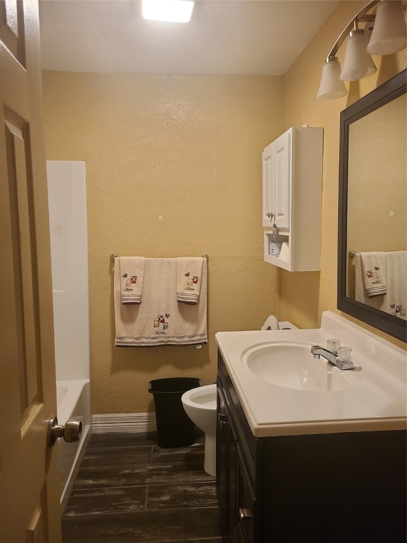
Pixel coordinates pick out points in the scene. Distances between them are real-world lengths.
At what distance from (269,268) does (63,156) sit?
156cm

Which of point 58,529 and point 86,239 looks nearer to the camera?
point 58,529

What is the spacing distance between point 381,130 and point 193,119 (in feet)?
4.88

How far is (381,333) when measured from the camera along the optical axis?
1.47m

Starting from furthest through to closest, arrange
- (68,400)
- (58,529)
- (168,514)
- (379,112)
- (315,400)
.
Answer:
(68,400), (168,514), (379,112), (315,400), (58,529)

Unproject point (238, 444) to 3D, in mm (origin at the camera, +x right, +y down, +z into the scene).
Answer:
(119, 592, 1371)

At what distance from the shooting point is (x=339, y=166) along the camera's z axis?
5.79ft

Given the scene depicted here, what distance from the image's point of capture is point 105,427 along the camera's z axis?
279 cm

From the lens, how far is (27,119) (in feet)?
2.61

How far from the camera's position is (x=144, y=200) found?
8.71ft

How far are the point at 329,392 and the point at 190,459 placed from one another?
1.51m

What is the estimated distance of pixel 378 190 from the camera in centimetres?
144

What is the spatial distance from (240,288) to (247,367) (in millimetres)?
1334

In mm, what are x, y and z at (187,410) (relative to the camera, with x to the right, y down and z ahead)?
(-90, 775, 2230)

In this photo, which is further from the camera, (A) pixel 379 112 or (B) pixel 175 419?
(B) pixel 175 419

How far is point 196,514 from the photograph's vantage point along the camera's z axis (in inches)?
78.7

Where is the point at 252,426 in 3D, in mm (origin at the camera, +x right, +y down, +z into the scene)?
(131, 413, 1067)

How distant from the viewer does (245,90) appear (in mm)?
2648

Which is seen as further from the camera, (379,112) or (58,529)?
(379,112)

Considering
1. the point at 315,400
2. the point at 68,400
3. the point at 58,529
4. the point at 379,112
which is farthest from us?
the point at 68,400

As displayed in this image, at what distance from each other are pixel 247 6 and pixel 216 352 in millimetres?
2047

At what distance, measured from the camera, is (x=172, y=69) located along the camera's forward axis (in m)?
2.50

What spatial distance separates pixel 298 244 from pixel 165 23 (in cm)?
126
